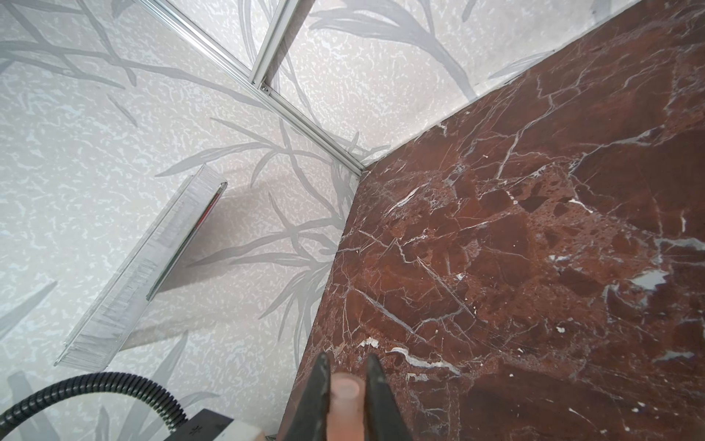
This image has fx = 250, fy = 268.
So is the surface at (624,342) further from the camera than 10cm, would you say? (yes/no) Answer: yes
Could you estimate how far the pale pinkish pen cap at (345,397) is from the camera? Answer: Its depth is about 8.2cm.
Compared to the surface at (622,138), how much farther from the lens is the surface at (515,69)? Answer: I'd say 19.1cm.
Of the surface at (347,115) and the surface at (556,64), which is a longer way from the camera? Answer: The surface at (347,115) sits farther back.
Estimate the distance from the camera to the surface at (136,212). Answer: Roughly 50.9cm.
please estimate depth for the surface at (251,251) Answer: Its depth is about 62.4cm.
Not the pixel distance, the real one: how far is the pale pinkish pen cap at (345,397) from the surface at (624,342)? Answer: The distance is about 26.9cm.
